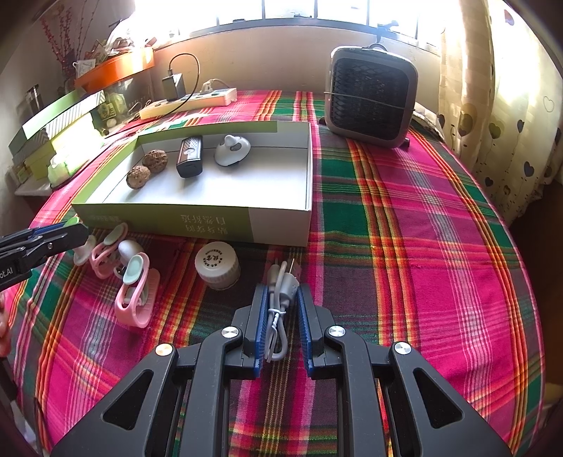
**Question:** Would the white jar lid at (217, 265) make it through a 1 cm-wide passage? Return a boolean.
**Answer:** false

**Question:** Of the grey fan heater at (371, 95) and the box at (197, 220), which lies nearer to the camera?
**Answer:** the box

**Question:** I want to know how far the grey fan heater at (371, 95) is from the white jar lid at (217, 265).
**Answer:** approximately 25.1 cm

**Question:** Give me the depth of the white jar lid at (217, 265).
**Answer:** approximately 12.5 cm

